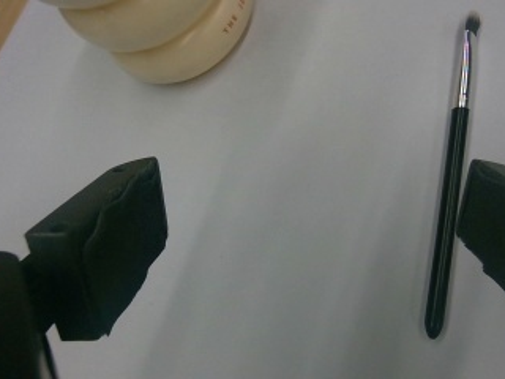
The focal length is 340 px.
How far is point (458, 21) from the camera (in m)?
0.180
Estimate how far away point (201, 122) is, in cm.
21.2
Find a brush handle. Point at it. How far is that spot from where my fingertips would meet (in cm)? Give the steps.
Where the fingertips would meet: pixel (319, 195), depth ≈ 11.2 cm
Brush handle: pixel (437, 286), depth ≈ 14.8 cm
Forward = object depth − fingertip depth = 14.8 − 11.2 = 3.6 cm
Right of the fingertips ≈ 5.5 cm
Down from the fingertips ≈ 4.0 cm
Distance = √(forward² + right² + down²) = √(3.6² + 5.5² + 4.0²) = 7.7 cm
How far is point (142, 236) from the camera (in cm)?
8.4
